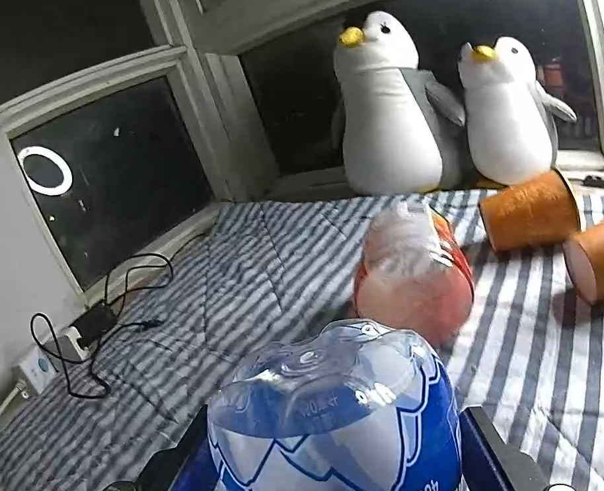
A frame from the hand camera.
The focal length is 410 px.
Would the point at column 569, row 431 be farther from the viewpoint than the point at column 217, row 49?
nope
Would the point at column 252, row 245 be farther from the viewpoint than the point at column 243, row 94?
nope
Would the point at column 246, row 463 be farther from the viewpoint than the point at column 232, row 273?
nope
